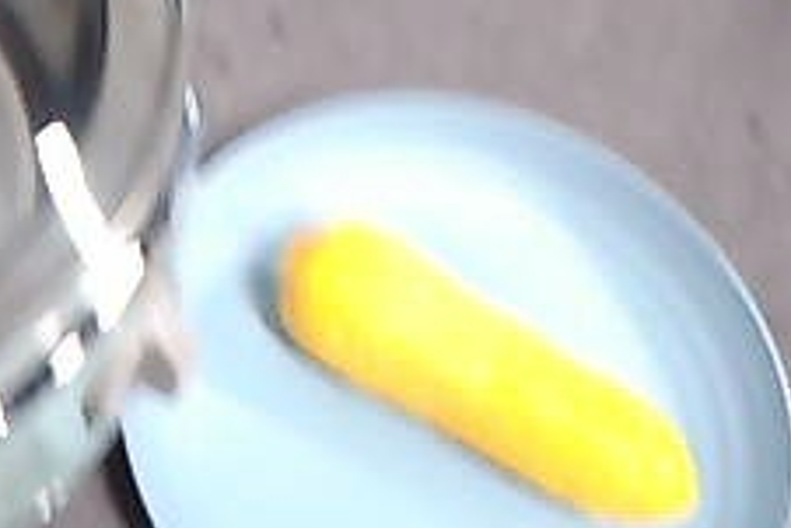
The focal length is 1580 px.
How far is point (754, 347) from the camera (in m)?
0.464
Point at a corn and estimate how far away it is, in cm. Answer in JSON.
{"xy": [372, 305], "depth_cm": 42.4}
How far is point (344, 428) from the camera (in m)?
0.446
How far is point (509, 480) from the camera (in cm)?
44.8
